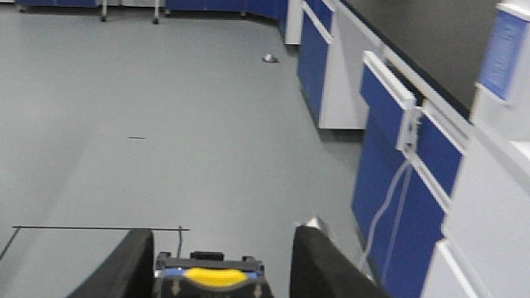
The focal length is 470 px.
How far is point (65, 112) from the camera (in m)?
2.667
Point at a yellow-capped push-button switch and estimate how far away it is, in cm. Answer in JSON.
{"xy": [209, 277], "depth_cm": 11.5}
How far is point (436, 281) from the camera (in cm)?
78.4
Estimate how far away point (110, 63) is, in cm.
342.2
